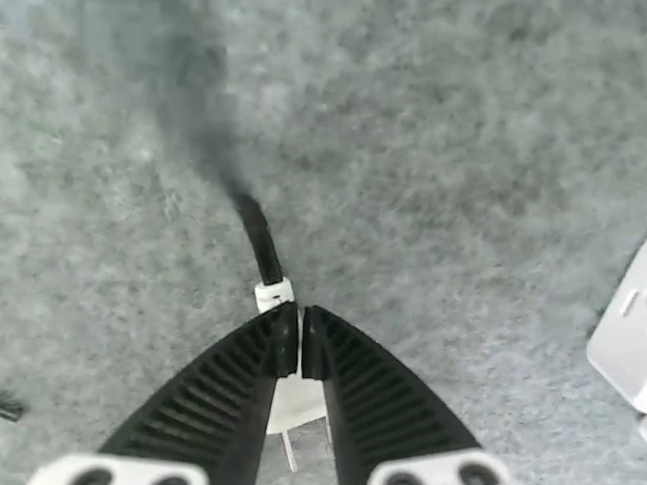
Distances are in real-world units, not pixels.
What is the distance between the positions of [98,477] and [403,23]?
0.337 ft

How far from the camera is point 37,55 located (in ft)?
0.344

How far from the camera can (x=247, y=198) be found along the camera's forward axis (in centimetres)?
11.7

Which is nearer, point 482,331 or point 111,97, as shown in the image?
point 111,97

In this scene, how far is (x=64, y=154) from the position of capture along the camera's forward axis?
11.3 centimetres

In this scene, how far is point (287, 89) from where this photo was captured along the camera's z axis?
10.8cm

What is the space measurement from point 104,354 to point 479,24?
5.07 inches

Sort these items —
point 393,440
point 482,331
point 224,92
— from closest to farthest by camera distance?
1. point 393,440
2. point 224,92
3. point 482,331

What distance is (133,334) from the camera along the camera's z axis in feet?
0.432

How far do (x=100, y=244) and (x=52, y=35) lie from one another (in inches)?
1.93

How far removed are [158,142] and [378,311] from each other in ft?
0.234

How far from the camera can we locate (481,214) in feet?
0.393

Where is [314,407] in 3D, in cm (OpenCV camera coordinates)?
(-0.3, 4.6, 13.1)

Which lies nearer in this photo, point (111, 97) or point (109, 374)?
point (111, 97)

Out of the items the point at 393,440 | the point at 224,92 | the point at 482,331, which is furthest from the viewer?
the point at 482,331

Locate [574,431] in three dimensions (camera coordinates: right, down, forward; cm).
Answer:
(8.0, 6.0, 14.7)

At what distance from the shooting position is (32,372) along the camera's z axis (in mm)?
136

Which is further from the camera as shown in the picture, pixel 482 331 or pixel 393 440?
pixel 482 331

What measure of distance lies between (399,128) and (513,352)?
0.244 ft

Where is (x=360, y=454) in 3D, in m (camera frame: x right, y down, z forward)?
(0.007, 0.037, 0.081)

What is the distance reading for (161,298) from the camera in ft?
0.418

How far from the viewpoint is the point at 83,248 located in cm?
12.2

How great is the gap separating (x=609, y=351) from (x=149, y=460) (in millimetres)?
112
